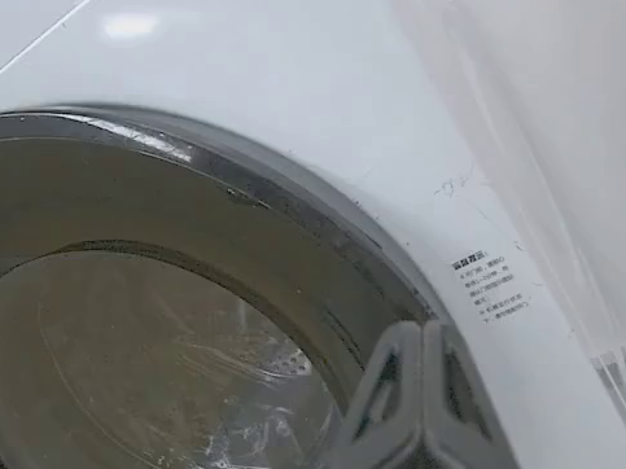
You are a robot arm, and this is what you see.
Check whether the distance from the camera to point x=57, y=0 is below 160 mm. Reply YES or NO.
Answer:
NO
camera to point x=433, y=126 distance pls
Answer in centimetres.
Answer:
34.2
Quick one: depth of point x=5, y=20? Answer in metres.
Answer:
0.391
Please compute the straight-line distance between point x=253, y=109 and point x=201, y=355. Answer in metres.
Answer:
0.211
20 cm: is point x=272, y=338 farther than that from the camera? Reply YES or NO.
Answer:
YES
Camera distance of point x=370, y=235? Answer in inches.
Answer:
13.6
